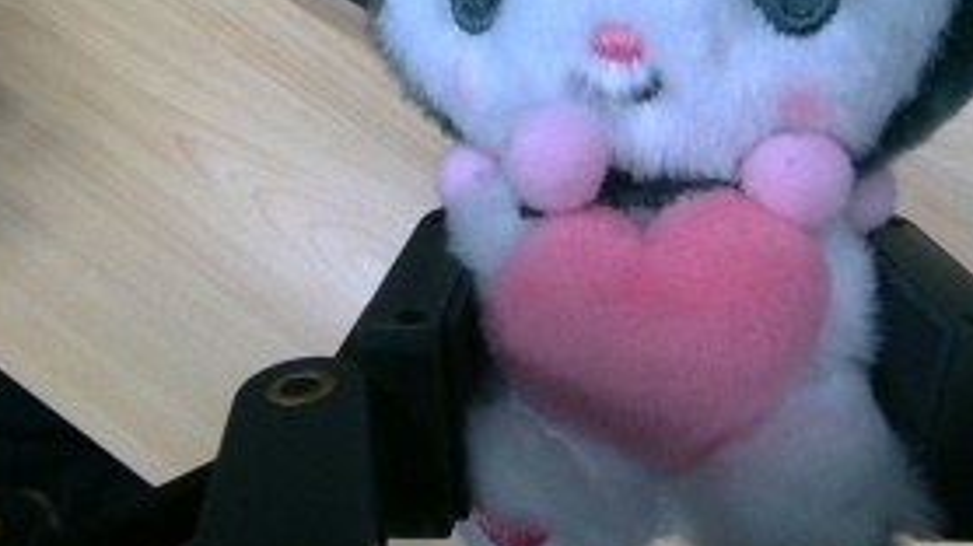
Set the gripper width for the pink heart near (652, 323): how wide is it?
29 mm
